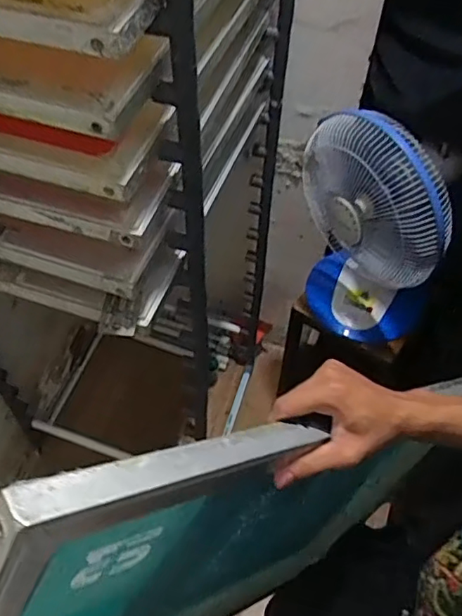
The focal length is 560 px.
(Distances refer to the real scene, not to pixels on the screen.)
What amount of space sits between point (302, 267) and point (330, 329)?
40.3cm

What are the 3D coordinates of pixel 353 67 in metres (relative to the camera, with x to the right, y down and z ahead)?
(0.256, -0.501, 1.211)

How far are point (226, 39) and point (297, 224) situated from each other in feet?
2.037

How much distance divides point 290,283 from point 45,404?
0.869 metres

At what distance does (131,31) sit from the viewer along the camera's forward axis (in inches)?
20.58

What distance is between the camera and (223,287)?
5.922ft

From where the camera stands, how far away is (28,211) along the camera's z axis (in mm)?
711

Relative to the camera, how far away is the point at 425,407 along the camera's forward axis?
48.8 centimetres

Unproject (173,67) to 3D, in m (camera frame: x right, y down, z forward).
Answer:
(-0.063, -0.261, 0.623)

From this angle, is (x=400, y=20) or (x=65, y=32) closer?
(x=65, y=32)

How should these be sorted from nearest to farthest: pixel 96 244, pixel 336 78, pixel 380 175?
1. pixel 96 244
2. pixel 380 175
3. pixel 336 78

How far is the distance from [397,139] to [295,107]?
41.0 cm

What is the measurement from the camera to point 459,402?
0.493 metres

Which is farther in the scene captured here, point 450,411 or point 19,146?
point 19,146

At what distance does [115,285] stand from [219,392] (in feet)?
3.596

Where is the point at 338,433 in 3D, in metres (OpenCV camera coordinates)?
(0.091, 0.106, 0.472)

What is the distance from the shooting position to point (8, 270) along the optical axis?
82.4 centimetres

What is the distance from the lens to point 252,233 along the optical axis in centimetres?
142.9

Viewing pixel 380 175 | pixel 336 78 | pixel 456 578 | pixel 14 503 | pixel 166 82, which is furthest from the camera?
pixel 336 78

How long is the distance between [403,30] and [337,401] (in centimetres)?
89.6

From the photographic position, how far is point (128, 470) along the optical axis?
13.51 inches

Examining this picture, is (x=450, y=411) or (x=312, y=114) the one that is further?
(x=312, y=114)

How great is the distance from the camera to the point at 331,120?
1.000 m
